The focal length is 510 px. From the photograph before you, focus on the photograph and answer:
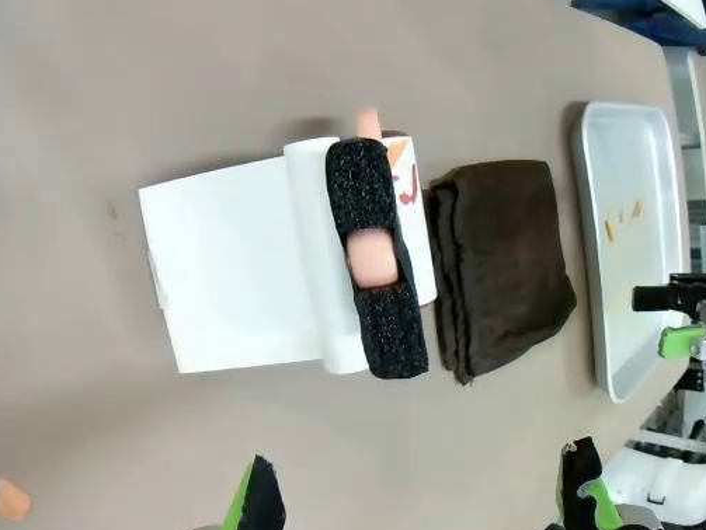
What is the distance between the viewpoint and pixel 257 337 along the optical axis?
0.25 meters

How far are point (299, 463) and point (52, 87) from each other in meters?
0.27

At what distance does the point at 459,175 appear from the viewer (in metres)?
0.38

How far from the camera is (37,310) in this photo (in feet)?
0.72

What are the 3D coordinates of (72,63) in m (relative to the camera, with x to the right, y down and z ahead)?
(-0.148, -0.108, 0.226)

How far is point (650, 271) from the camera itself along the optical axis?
25.96 inches

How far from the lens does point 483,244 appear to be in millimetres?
405

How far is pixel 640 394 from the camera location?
25.83 inches

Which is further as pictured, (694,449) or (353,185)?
(694,449)

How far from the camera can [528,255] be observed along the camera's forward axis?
1.448 feet

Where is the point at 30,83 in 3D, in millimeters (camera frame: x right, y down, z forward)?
(-165, -95, 213)

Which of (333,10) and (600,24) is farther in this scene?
(600,24)

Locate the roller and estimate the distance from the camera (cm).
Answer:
[375,257], 16.2 cm

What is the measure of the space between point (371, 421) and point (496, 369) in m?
0.14

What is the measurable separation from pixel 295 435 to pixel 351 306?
0.13 meters

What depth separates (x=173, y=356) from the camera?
264 millimetres

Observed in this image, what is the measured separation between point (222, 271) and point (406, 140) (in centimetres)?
12.8

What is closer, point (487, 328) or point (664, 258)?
point (487, 328)
